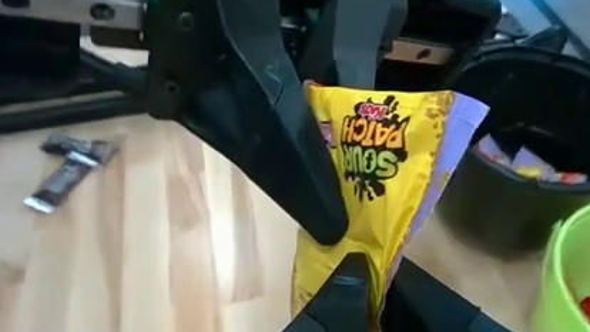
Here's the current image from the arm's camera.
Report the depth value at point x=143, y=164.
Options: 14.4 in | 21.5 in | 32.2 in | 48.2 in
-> 21.5 in
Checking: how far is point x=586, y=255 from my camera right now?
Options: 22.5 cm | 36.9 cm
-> 36.9 cm
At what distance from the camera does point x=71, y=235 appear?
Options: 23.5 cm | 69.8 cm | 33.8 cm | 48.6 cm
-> 48.6 cm
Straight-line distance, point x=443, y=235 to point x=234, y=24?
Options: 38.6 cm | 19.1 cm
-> 38.6 cm
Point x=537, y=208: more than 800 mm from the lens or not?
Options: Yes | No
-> No
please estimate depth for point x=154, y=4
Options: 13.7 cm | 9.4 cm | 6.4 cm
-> 13.7 cm
